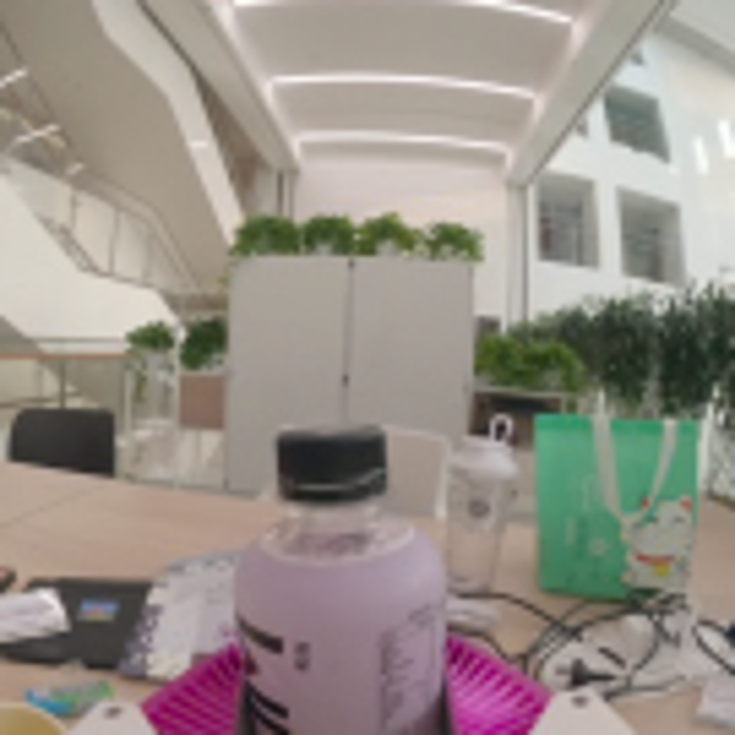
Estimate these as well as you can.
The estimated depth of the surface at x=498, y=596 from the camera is 56cm.
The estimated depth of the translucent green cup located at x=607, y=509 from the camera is 56cm.
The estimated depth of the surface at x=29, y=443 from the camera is 131cm.
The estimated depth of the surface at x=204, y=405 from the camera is 304cm.
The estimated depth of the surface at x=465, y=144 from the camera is 637cm.
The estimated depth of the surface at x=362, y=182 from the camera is 706cm.
